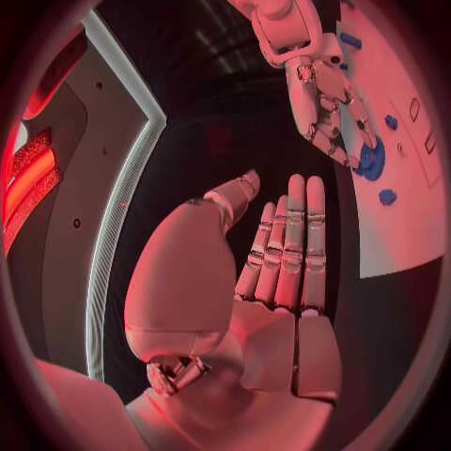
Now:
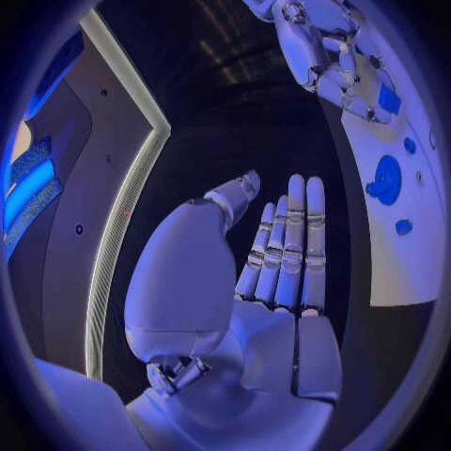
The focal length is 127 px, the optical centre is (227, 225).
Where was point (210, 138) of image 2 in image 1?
[206, 128]
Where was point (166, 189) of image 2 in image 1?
[163, 179]
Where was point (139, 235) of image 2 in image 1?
[136, 225]
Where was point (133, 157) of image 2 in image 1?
[129, 148]
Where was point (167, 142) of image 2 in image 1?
[163, 133]
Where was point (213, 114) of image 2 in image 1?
[209, 104]
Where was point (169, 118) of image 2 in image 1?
[165, 109]
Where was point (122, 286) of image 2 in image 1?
[120, 277]
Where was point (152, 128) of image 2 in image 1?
[147, 119]
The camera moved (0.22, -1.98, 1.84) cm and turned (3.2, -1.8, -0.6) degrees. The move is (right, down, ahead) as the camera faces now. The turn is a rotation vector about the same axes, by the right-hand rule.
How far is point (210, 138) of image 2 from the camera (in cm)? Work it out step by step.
Same point in image 1: (206, 128)
Lens distortion: too large to triangulate
Estimated depth ≈ 103.5 cm
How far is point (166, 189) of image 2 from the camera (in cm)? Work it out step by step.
Same point in image 1: (163, 179)
Lens distortion: too large to triangulate
Estimated depth ≈ 100.8 cm
